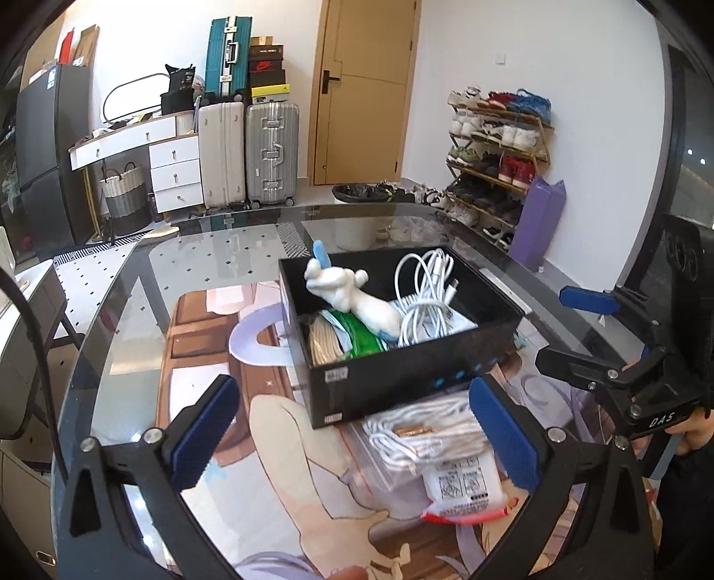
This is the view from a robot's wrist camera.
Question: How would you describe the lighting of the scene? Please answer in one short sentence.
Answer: The room is brightly and fairly evenly lit.

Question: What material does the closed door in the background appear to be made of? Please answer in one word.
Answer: Wood

Question: the depth at the point at x=421, y=455?
Answer: 13.3 cm from the camera.

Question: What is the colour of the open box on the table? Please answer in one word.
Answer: Black

Question: What is the distance between the camera and the black box at x=402, y=379?
Answer: 17.6 cm or so.

Question: quick q: the beige coil at x=324, y=341 under 41 cm from the cam? Reply YES or NO.
Answer: YES

Question: Depth-wise, how much farther is the white plush toy at x=357, y=299 than the printed cartoon mat at x=268, y=424?
Answer: It's 4.0 cm farther away.

